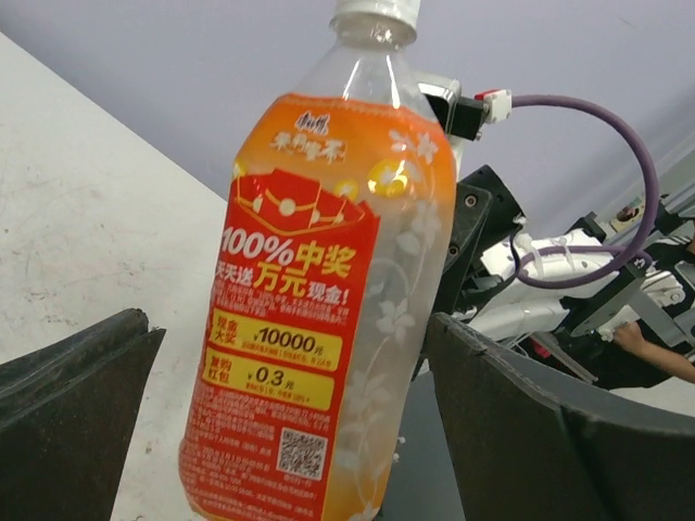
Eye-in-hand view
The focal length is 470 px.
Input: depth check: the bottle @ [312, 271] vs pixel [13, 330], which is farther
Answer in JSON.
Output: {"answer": "pixel [13, 330]"}
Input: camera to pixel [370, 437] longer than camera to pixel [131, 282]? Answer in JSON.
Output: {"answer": false}
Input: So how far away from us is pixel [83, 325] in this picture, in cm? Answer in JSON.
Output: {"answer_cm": 43.4}
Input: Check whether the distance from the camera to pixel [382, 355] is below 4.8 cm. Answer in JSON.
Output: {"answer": false}
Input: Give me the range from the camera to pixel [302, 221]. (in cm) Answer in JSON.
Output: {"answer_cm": 11.9}
